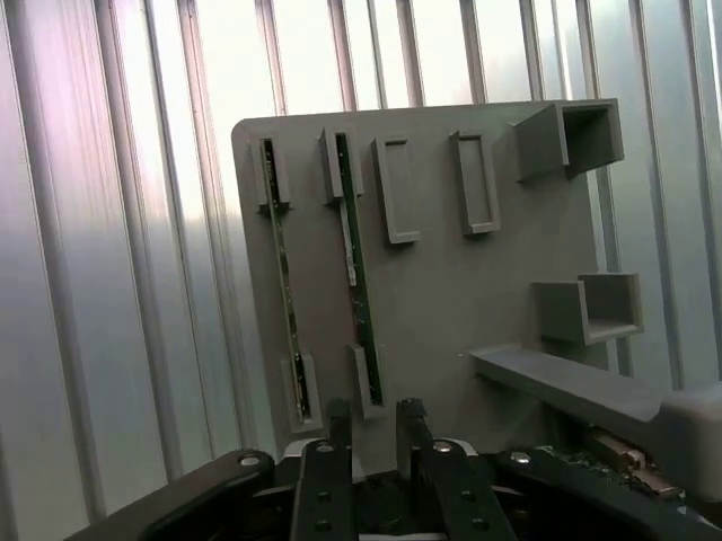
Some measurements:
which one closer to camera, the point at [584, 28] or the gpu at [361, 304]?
The gpu at [361, 304]
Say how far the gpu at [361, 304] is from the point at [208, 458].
Approx. 11.5 cm
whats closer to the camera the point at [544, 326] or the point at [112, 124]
The point at [112, 124]
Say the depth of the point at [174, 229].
Approx. 23.0 cm
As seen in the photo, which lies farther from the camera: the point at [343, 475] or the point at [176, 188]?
The point at [176, 188]
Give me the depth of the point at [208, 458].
Approx. 23.3 cm
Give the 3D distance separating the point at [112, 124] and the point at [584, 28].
Approx. 28.9 cm
